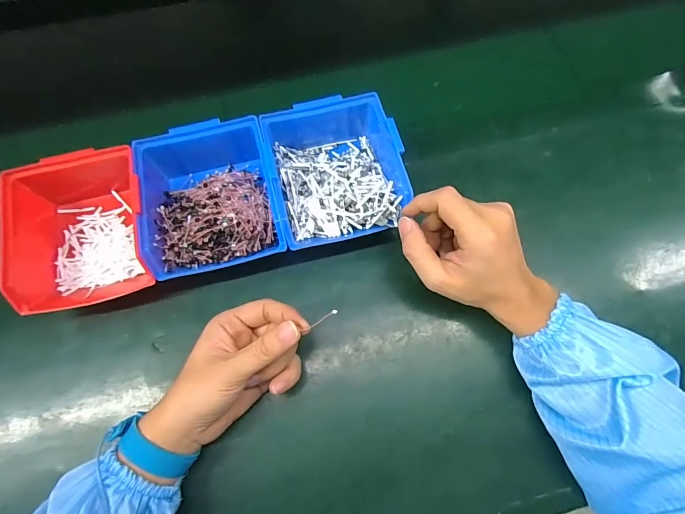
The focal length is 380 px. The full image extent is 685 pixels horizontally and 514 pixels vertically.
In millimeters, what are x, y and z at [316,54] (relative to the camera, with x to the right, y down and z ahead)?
(-78, -596, 1119)

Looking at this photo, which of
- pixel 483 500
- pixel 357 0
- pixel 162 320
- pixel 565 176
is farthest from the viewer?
pixel 357 0

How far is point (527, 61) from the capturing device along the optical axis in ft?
1.587

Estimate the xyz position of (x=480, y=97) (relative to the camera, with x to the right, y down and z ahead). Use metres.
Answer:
(0.168, -0.194, 0.462)

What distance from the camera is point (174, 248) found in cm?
35.1

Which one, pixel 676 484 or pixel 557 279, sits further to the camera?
pixel 557 279

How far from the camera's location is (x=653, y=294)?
0.374 meters

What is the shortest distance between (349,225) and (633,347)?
0.252m

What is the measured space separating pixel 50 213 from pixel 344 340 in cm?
32.4

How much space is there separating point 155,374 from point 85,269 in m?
0.126

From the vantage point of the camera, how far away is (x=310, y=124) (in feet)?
1.374

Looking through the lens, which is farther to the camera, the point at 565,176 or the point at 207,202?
the point at 565,176

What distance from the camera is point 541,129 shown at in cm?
44.0

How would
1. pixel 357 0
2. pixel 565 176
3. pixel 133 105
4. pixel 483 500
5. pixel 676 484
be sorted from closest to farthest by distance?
pixel 676 484, pixel 483 500, pixel 565 176, pixel 133 105, pixel 357 0

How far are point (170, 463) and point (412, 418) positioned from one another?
20.1 cm

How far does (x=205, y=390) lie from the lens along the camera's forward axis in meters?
0.279

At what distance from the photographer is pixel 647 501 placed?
0.282 metres

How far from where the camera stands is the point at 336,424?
0.342 meters

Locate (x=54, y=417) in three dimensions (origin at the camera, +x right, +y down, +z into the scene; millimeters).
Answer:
(-261, 145, 344)

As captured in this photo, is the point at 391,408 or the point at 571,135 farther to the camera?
the point at 571,135

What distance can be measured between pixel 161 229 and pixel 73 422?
18.9 centimetres

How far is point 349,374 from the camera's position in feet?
1.166

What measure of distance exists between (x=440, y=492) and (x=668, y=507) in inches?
6.29
